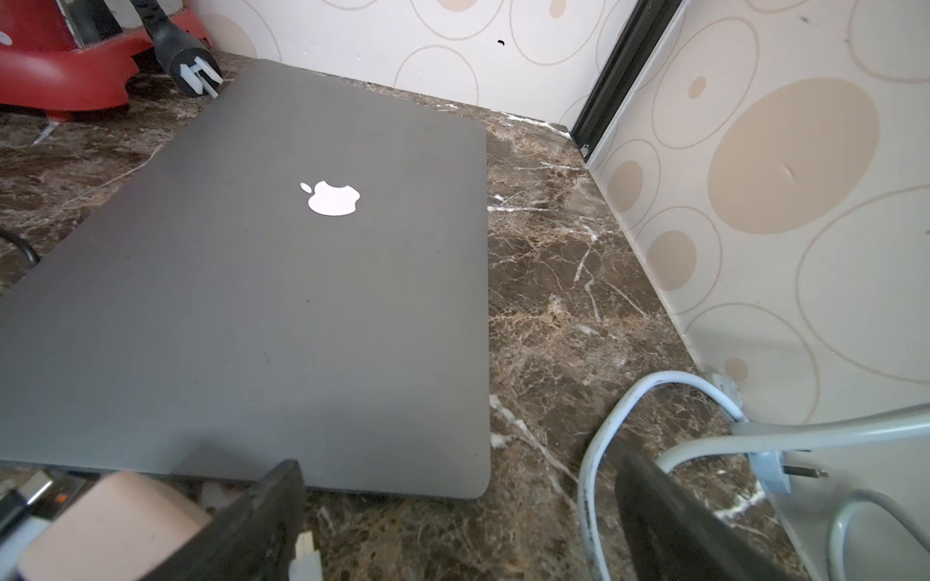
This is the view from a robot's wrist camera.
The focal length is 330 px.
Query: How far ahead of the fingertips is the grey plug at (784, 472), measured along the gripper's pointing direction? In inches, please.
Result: 3.5
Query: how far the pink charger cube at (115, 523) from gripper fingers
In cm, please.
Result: 9.6
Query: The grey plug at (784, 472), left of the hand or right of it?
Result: right
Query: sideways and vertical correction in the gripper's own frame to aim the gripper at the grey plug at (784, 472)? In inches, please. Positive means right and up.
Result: (8.7, -4.7)
